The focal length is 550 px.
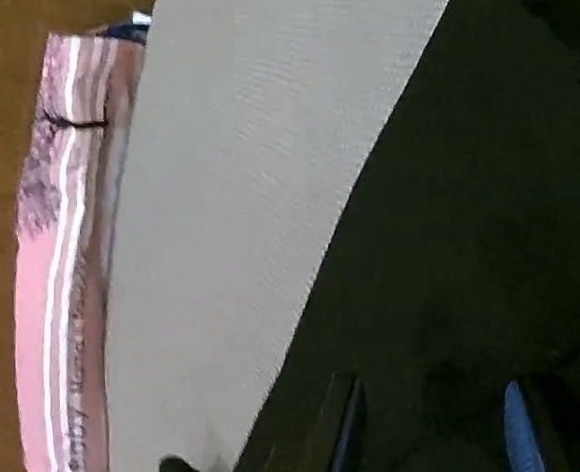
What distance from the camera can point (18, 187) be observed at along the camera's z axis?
64.2 cm

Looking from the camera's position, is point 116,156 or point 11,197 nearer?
point 116,156

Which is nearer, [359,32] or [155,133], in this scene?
[359,32]

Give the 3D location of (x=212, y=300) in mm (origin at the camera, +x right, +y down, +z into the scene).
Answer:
(-41, 33, 286)

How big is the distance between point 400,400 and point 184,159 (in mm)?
237

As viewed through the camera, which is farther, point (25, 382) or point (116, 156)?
point (25, 382)

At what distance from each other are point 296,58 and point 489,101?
110 mm

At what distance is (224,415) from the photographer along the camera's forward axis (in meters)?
0.271

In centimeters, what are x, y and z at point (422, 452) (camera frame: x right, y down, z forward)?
(3.4, 6.0, 14.1)

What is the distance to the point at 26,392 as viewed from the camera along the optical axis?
1.977 ft

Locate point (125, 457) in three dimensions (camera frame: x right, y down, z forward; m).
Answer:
(-0.177, 0.216, 0.513)

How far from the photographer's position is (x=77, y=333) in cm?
55.5

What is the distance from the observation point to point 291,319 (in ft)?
0.685

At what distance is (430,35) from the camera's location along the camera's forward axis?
0.149 meters

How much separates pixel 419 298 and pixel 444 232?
0.019 meters

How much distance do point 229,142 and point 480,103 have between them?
0.548 feet

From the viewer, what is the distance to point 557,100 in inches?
4.33

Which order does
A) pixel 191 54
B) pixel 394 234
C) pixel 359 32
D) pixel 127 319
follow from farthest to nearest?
pixel 127 319, pixel 191 54, pixel 359 32, pixel 394 234

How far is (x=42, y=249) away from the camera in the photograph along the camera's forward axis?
1.788 ft

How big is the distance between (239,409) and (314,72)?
0.508 ft

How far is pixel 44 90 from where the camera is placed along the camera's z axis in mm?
522

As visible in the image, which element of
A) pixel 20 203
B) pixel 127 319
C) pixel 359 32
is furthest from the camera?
pixel 20 203

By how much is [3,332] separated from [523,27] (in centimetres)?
77.6
